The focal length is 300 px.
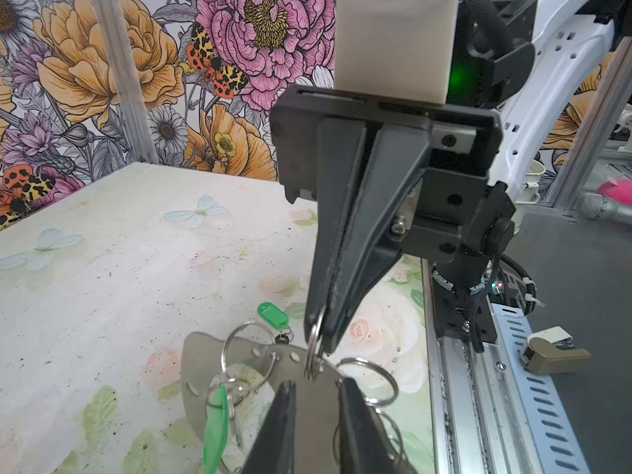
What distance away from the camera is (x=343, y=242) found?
107mm

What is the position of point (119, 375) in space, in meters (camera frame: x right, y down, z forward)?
(-0.209, 0.138, 0.334)

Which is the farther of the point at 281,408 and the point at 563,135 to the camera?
the point at 563,135

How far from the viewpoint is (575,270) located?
0.483m

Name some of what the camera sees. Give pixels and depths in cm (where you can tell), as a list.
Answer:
- aluminium rail (459, 410): 31.3 cm
- key ring (223, 356)

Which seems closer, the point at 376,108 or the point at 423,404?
the point at 376,108

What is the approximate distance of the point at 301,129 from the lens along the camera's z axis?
140 mm

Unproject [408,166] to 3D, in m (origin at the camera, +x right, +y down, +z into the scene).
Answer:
(0.035, -0.025, 0.114)

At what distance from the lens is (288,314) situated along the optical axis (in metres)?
0.403

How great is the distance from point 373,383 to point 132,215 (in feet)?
1.706

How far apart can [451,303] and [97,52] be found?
0.889 m

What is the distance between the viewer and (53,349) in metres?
0.359

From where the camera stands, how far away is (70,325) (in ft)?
1.264

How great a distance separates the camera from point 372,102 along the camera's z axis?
137 millimetres

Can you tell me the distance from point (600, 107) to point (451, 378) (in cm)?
55.3

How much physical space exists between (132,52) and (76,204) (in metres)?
0.386

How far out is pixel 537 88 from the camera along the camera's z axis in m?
0.338

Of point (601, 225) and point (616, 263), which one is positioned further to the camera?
point (601, 225)
